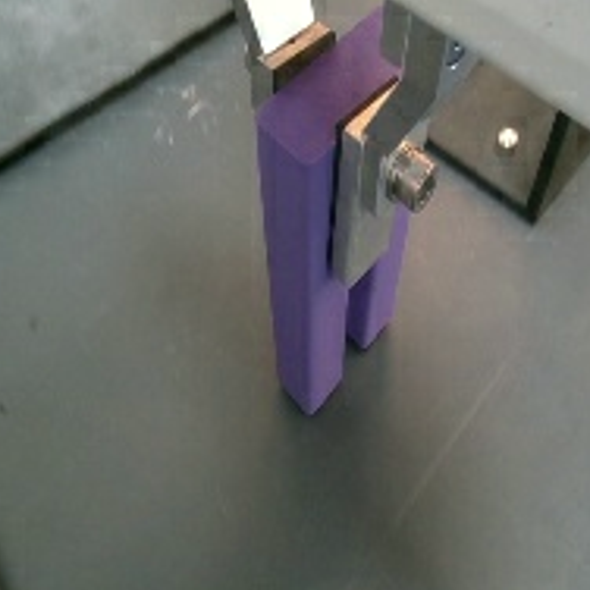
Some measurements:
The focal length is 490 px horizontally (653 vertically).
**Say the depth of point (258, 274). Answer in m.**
0.236

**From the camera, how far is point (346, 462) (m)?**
0.187

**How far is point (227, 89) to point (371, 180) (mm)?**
217

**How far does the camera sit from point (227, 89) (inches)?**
12.3

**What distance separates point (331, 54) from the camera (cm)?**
13.6

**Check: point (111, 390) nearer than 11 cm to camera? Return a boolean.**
False

